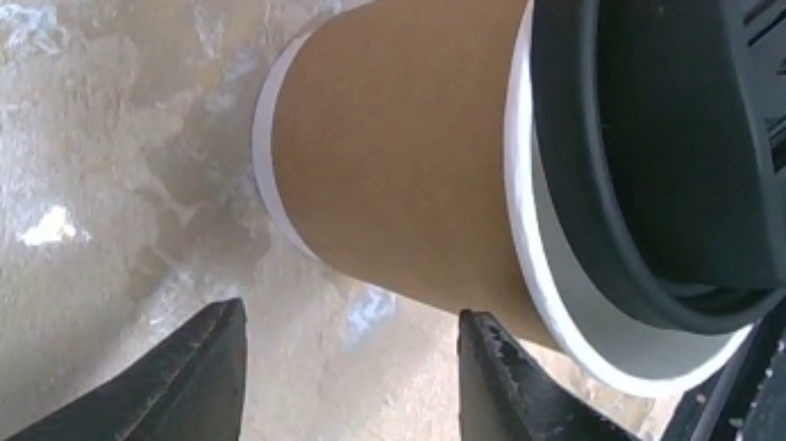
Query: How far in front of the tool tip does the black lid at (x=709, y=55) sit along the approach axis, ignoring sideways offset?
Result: 0.4 inches
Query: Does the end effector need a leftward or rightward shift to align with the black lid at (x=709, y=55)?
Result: right
